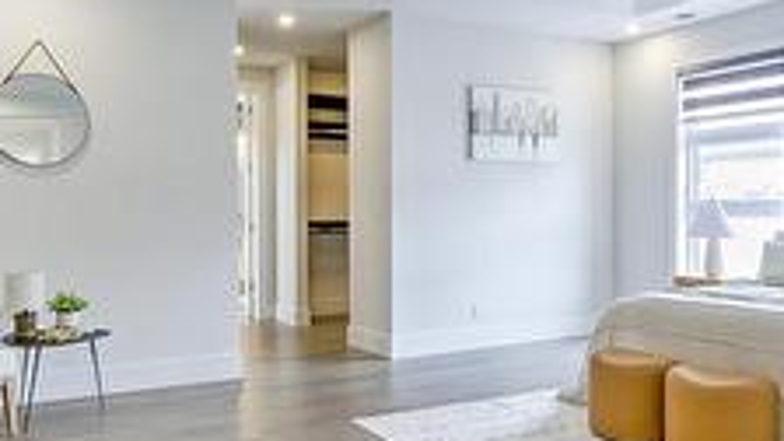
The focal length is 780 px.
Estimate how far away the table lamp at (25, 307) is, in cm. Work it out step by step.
Edge pixels: (25, 270), (25, 336)
Actual size ≈ 38.0 cm
Apparent size = 336 - 270 = 66 px
Depth = focal length * actual size / apparent size = 780 * 38.0 / 66 = 449.1 cm
